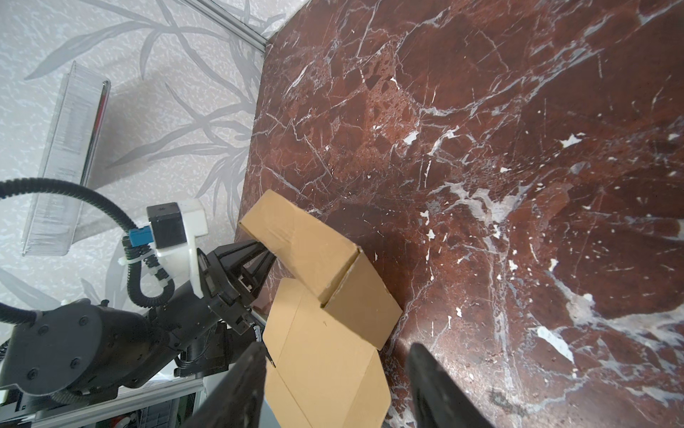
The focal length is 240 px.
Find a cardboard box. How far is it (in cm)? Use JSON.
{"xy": [321, 257], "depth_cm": 21.1}
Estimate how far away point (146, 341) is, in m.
0.23
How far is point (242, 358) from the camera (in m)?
0.08
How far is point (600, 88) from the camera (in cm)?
19.8
